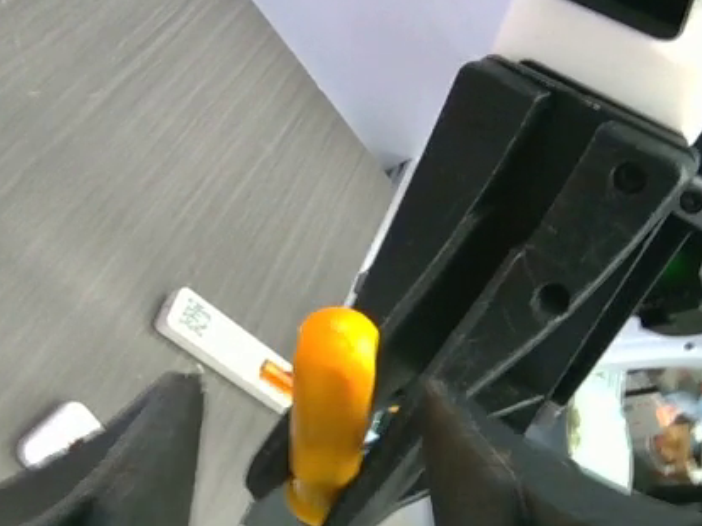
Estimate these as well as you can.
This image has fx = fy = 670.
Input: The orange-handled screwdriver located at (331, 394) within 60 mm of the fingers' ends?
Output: yes
